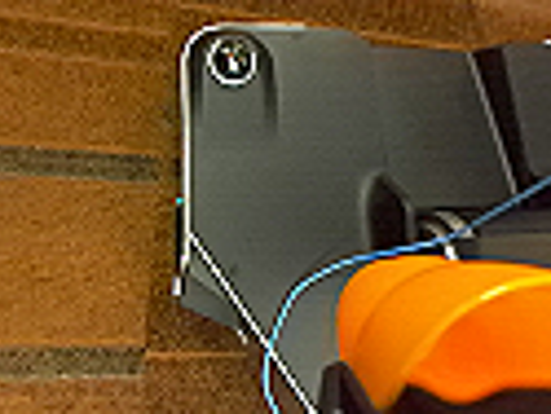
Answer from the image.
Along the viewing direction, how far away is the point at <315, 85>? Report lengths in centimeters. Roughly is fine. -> 47 cm
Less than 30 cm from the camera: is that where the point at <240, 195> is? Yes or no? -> No
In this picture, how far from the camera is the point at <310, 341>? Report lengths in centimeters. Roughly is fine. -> 39 cm
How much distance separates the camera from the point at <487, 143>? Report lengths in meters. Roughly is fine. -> 0.54 m
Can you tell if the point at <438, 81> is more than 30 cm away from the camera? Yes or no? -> Yes
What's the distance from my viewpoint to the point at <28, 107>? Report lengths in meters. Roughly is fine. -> 0.67 m
